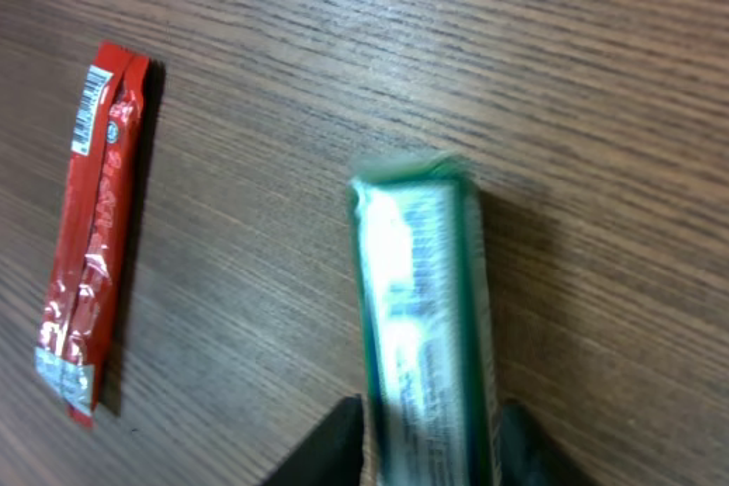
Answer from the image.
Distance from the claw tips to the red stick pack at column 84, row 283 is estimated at 16.2 centimetres.
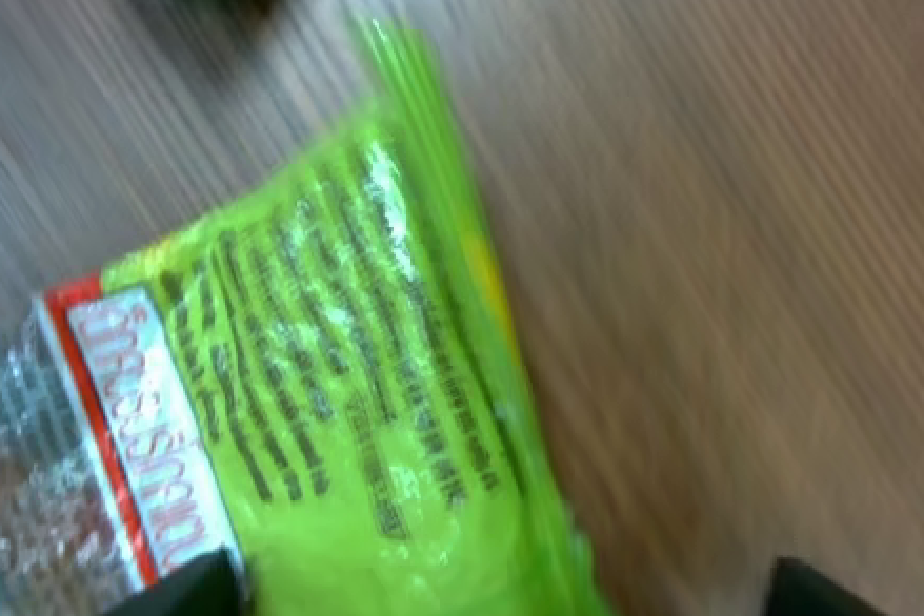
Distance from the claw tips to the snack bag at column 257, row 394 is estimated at 4.3 centimetres.
